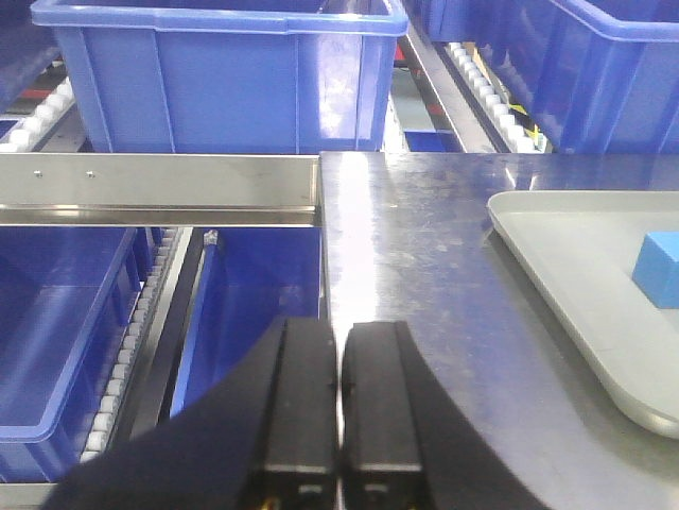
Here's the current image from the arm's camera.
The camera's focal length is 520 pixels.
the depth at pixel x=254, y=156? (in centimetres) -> Somewhere near 56.9 cm.
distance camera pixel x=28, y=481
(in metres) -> That's 0.799 m.
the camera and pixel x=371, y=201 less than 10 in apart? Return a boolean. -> false
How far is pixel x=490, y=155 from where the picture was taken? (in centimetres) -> 56.3 cm.
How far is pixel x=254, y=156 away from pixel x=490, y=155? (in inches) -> I'd say 10.0 in.
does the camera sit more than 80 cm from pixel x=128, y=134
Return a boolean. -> false
